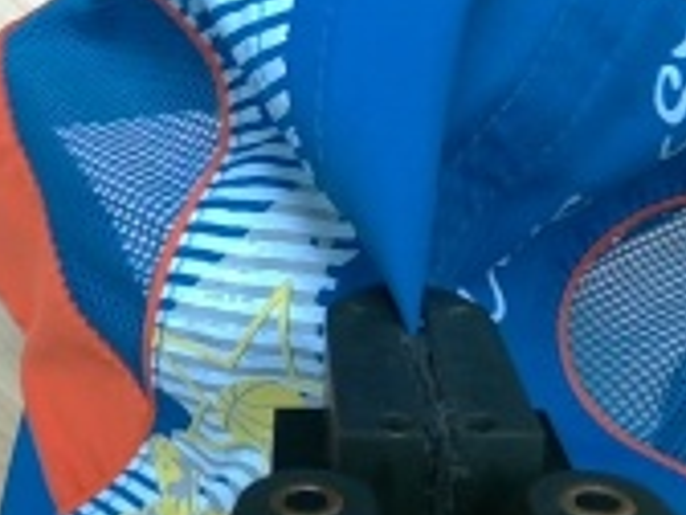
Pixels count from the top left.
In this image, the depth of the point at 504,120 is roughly thirteen centimetres.
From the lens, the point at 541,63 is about twelve centimetres away.
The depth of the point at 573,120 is thirteen centimetres.
